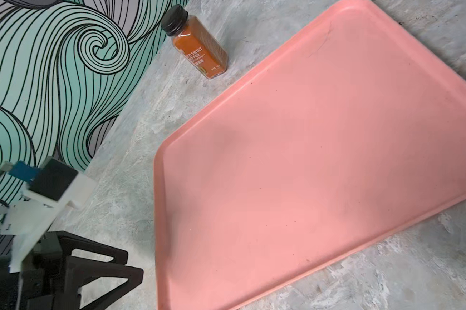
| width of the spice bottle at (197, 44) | 5.2 centimetres |
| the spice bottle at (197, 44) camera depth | 37.1 centimetres |
